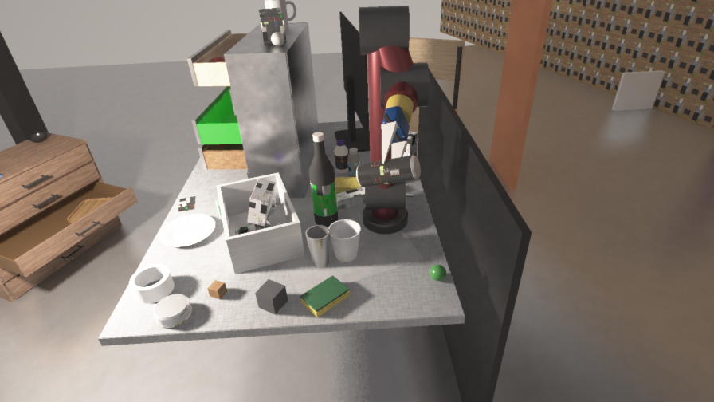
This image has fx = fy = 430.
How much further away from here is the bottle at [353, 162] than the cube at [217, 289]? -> 0.46 metres.
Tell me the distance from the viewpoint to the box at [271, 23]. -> 1.28 metres.
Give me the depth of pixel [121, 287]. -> 2.06 metres.
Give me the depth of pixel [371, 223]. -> 1.30 metres.
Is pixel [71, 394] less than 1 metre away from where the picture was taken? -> No.
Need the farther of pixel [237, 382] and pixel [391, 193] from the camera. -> Pixel [237, 382].
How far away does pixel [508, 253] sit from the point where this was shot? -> 0.97 metres.
